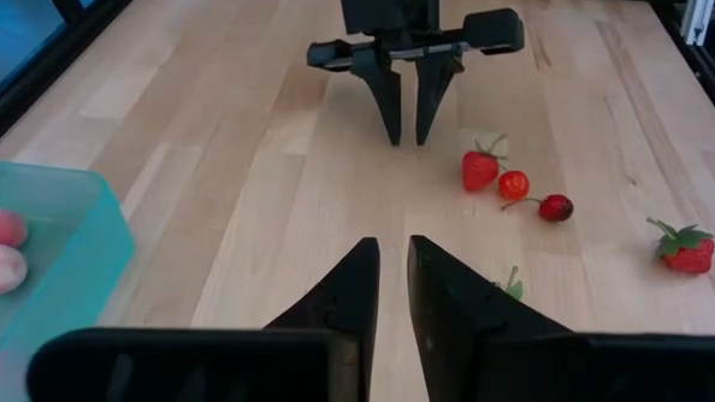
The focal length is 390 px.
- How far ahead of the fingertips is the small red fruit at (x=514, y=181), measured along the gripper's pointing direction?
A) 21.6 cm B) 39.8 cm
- A)
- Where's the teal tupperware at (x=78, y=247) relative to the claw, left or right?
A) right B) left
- B)
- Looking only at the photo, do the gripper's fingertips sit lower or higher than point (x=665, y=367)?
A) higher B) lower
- A)
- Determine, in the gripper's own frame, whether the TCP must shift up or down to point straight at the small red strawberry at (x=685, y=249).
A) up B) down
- B)
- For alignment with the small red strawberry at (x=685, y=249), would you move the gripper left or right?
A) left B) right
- B)
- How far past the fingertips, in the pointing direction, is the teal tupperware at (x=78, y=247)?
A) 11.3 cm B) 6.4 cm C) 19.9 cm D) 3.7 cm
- A)
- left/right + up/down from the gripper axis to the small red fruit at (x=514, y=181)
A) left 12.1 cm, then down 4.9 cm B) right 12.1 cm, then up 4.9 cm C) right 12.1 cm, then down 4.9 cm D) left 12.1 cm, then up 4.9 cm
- C)
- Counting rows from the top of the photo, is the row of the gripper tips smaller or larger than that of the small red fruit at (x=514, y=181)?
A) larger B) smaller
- A)
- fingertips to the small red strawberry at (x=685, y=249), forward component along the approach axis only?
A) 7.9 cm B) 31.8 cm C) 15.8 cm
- C)
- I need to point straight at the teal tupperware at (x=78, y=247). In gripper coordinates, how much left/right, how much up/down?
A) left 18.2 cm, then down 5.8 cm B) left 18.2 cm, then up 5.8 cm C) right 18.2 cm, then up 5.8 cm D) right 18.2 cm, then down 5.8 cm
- A)
